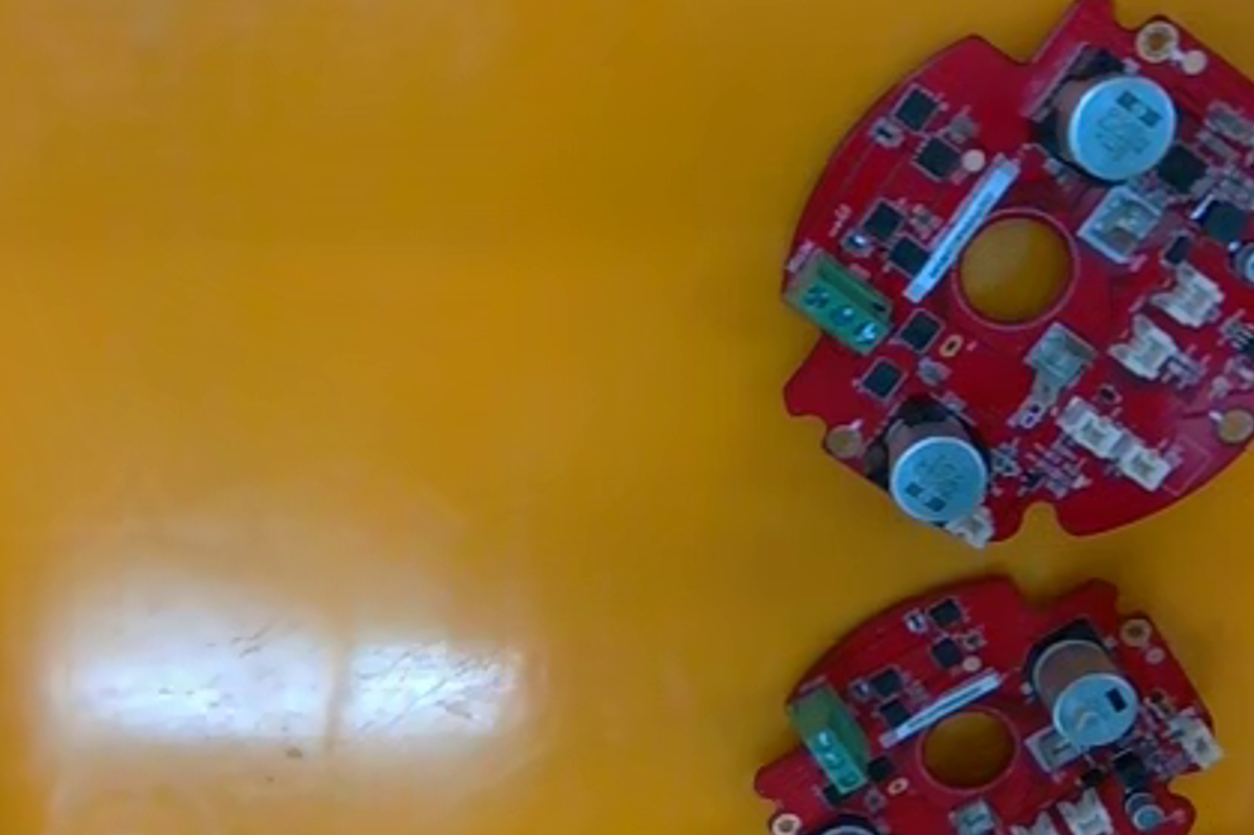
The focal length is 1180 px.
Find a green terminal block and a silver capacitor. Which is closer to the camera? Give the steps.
Green terminal block: pixel (827, 291), depth ~ 19.2 cm
Silver capacitor: pixel (1081, 692), depth ~ 22.4 cm
Depths: 19.2 < 22.4
Answer: green terminal block
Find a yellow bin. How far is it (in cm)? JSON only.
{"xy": [381, 94], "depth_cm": 19.3}
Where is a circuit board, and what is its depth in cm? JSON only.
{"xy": [1174, 318], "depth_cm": 19.7}
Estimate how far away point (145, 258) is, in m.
0.204
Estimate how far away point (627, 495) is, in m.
0.227
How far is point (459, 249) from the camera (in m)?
0.205
